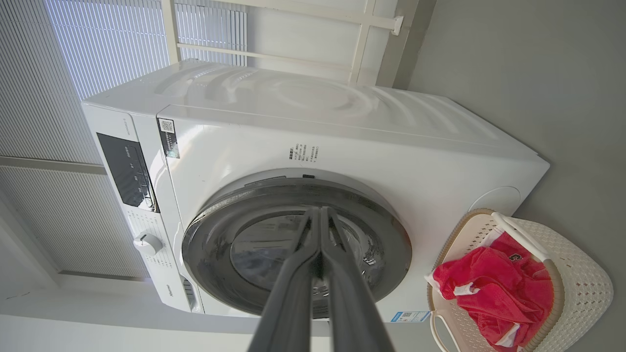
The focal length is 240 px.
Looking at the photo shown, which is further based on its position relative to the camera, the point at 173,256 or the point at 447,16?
the point at 447,16

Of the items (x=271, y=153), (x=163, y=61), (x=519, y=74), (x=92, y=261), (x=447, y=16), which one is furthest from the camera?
(x=92, y=261)

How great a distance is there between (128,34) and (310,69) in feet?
2.90

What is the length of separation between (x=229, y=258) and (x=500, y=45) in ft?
2.74

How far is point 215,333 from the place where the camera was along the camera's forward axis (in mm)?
1691

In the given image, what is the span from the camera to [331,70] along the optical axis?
1271 millimetres

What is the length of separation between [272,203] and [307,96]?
276 mm

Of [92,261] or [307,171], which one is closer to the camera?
[307,171]

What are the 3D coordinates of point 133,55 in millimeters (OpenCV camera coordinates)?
(-888, -685, 1166)

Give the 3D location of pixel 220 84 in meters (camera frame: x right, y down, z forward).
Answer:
(-0.206, -0.246, 0.542)

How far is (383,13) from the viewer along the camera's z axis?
111.0cm

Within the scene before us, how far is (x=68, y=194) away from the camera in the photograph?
1.54m

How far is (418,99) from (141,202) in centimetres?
73.9

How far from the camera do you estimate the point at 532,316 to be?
372 millimetres

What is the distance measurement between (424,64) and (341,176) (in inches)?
32.48

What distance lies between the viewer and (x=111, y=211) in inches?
63.89

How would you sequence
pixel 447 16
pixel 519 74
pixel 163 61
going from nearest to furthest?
pixel 519 74, pixel 447 16, pixel 163 61

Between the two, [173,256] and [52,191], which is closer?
[173,256]

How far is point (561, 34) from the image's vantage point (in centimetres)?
43.1

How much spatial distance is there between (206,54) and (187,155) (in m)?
1.06

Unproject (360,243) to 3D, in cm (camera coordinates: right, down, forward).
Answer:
(10.3, 10.9, 52.0)

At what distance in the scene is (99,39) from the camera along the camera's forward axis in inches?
44.02

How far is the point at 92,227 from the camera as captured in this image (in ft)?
5.61
